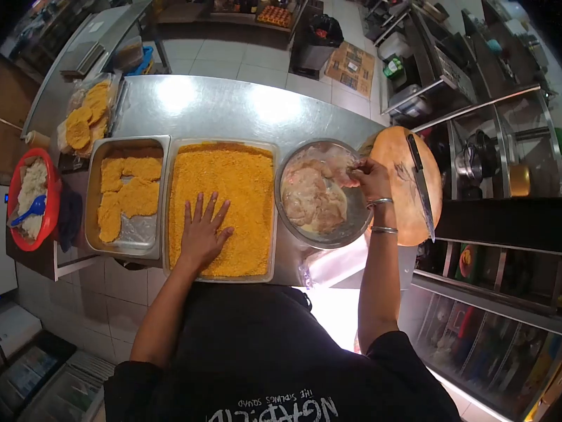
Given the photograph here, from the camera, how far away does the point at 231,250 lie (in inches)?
21.61

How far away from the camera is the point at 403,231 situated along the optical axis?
60.8 centimetres

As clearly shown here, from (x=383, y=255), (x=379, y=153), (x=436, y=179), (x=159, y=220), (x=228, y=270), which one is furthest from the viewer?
(x=436, y=179)

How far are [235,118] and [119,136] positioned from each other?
14.77 inches

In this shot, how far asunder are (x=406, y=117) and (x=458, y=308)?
2063 millimetres

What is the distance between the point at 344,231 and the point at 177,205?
0.458 meters

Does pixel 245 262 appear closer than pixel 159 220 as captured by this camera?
No

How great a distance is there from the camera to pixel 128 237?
1.650 ft

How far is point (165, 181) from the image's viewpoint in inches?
18.72

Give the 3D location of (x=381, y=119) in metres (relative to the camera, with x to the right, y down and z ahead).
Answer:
(1.040, -0.961, 1.919)

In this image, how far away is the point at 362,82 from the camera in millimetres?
1956

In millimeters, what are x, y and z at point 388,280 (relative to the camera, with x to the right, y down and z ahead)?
(225, 141, 393)

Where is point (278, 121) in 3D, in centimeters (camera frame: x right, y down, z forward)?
(-0.7, -27.2, 61.6)

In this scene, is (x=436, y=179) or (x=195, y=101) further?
(x=436, y=179)

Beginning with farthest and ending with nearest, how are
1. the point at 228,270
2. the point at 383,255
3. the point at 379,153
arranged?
the point at 379,153, the point at 228,270, the point at 383,255

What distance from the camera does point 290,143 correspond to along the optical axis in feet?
2.013

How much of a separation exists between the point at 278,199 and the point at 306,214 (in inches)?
5.12

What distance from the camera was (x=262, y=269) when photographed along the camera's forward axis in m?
0.563

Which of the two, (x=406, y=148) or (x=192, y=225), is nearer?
(x=192, y=225)

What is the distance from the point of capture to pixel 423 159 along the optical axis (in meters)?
0.643

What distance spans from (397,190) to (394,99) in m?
1.906

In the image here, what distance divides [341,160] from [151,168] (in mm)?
511

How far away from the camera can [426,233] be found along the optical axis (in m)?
0.648
